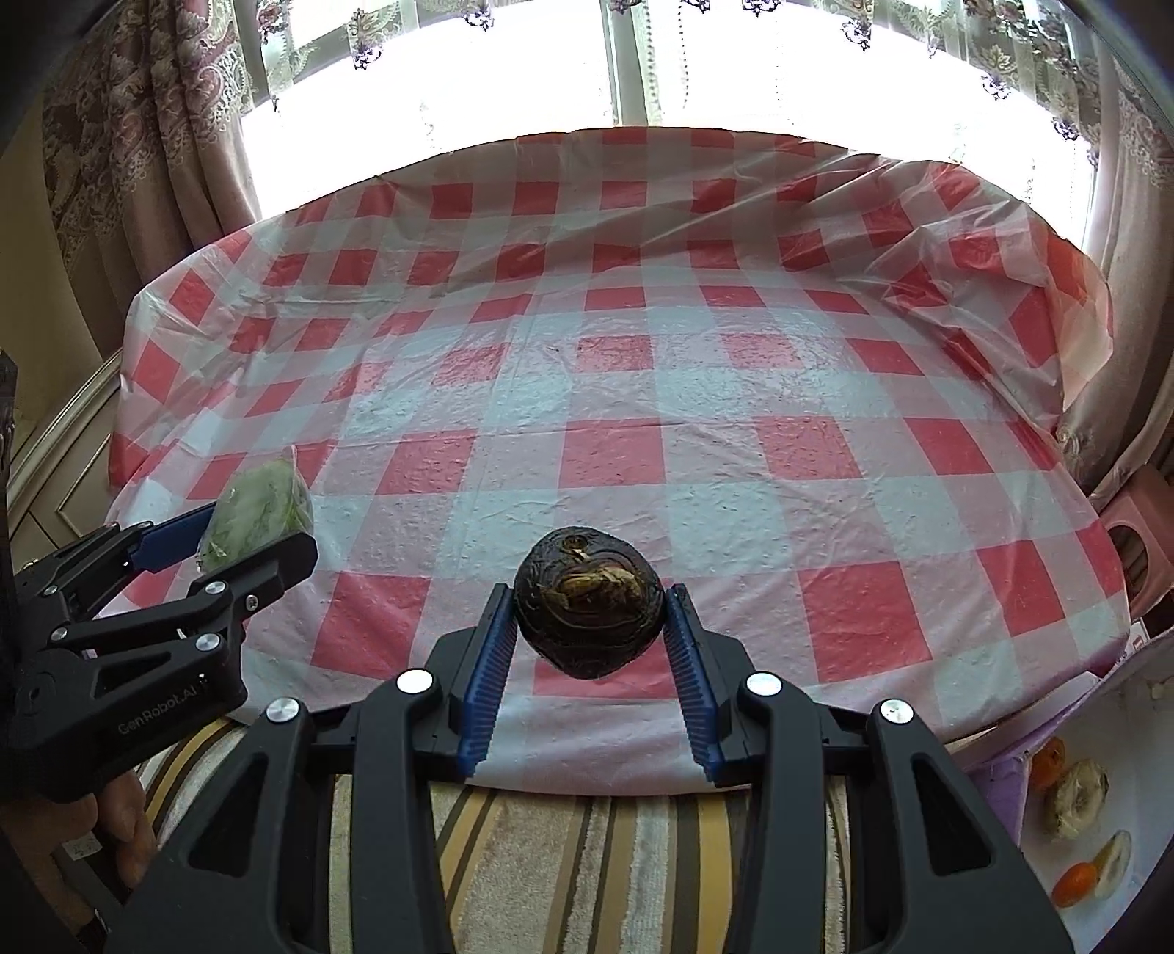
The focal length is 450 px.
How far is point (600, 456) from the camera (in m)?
0.251
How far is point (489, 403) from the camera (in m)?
0.300
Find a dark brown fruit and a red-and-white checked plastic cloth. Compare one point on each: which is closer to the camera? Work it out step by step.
Dark brown fruit: at (588, 601), depth ≈ 10.7 cm
Red-and-white checked plastic cloth: at (789, 365), depth ≈ 30.1 cm
Depths: 10.7 < 30.1
Closer: dark brown fruit
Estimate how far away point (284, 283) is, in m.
0.455
